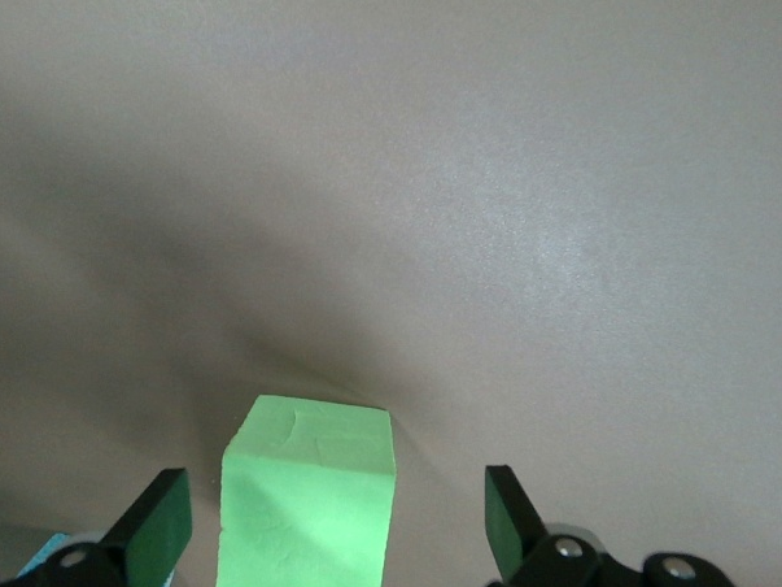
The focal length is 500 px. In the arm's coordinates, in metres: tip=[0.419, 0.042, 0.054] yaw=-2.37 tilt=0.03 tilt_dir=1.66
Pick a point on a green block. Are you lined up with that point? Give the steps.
Green block: at (306, 509)
Spot straight below the gripper: (341, 453)
Error right in the picture ≈ -0.012 m
Error up in the picture ≈ -0.016 m
Picture right, in the arm's axes = (cos(yaw), sin(yaw)) = (cos(-2.37), sin(-2.37)) = (-0.717, -0.697)
Picture up, in the arm's axes = (-sin(yaw), cos(yaw)) = (0.697, -0.717)
Move = error right × picture right + error up × picture up = -0.012 × (-0.717, -0.697) + (-0.016) × (0.697, -0.717) = (-0.003, 0.020) m
Target = tip + move = (0.419, 0.042) + (-0.003, 0.020) = (0.416, 0.062) m
Length of the move = √((-0.003)² + 0.020²) = 0.02022 m
Lined up (within 0.02 m)? 0.02022 ≥ 0.02, so no
